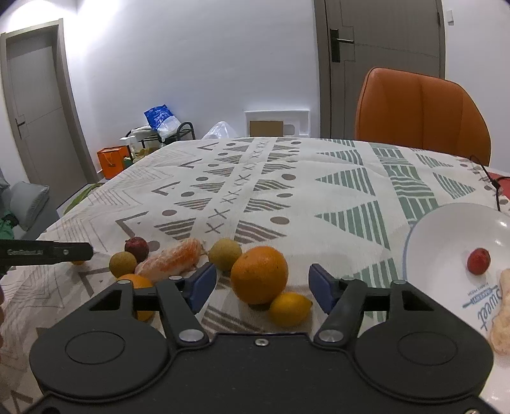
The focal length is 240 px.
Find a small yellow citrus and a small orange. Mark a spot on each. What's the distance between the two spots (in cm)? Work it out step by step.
Small yellow citrus: pixel (289, 309), depth ≈ 14.1 cm
Small orange: pixel (259, 275), depth ≈ 15.0 cm
Difference in the image plane ≈ 2.9 cm
Depth difference = 15.0 − 14.1 = 0.9 cm
Total distance = √(difference in the image plane² + depth difference²) = √(2.9² + 0.9²) = 3.0 cm
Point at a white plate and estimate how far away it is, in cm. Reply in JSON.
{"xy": [441, 240], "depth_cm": 16.0}
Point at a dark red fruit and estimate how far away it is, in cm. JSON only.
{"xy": [137, 246], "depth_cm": 20.5}
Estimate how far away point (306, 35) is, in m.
1.199
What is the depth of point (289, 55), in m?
1.311
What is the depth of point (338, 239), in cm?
20.8
